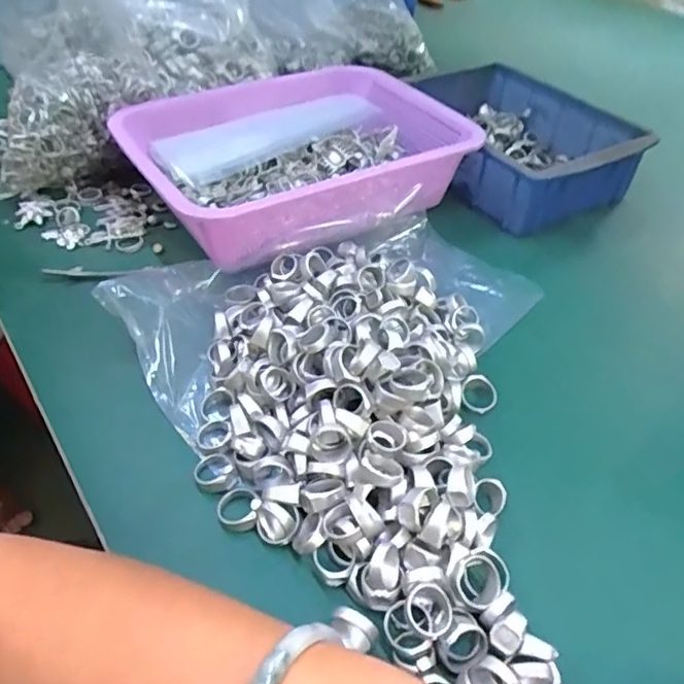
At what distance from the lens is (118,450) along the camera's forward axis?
18.59 inches

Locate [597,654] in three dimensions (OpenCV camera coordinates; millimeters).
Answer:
(131, 160, 310)

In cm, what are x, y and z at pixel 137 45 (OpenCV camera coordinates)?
(-22.8, -33.0, 67.3)

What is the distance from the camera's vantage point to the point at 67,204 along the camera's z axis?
58.2 cm

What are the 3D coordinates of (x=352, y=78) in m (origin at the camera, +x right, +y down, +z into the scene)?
(0.012, -0.289, 0.663)

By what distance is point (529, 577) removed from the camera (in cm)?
33.5

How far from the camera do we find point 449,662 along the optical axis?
29.5cm

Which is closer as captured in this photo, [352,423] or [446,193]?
[352,423]

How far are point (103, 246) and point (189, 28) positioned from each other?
0.299m

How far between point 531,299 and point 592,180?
17.1 centimetres

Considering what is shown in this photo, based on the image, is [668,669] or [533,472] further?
[533,472]

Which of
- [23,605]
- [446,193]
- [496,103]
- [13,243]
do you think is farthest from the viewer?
[496,103]

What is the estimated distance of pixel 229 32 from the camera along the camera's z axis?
27.48 inches

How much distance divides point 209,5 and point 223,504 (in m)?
0.557

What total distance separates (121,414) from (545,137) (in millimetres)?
554

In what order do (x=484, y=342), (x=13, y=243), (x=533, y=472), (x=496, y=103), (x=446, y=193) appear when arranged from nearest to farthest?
(x=533, y=472) → (x=484, y=342) → (x=13, y=243) → (x=446, y=193) → (x=496, y=103)

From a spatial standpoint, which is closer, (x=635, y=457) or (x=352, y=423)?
(x=352, y=423)

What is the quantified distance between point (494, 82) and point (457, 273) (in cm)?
33.2

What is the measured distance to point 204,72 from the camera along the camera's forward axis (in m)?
0.677

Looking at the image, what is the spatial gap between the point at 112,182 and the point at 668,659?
597mm

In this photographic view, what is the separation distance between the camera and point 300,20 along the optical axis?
2.915 feet

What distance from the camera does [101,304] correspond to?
44.5 centimetres

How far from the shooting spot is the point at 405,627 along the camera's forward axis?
0.309 m
